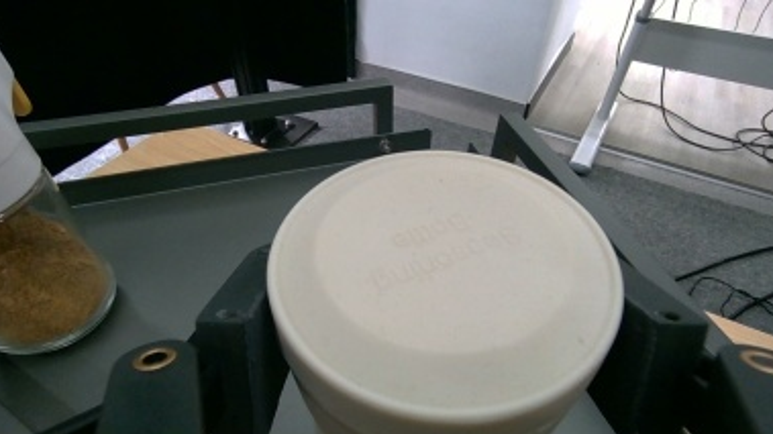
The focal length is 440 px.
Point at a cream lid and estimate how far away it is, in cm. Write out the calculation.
Pixel: (445, 306)
Edge pixels: (274, 318), (619, 318)
Apparent span = 619 - 274 = 345 px
Physical span ≈ 5.4 cm
Depth = focal length × physical span / apparent span = 440 × 5.4 / 345 = 6.9 cm
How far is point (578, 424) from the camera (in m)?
0.183
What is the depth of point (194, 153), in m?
0.524
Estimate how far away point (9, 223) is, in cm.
15.7
